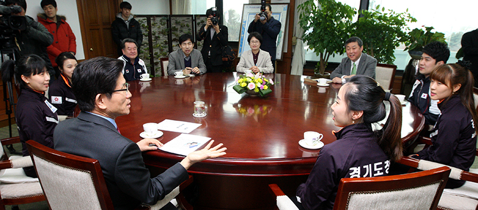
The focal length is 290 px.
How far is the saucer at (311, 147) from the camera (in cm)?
148.7
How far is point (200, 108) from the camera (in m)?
1.96
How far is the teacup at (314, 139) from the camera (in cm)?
147.6
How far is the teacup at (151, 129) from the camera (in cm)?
157.9
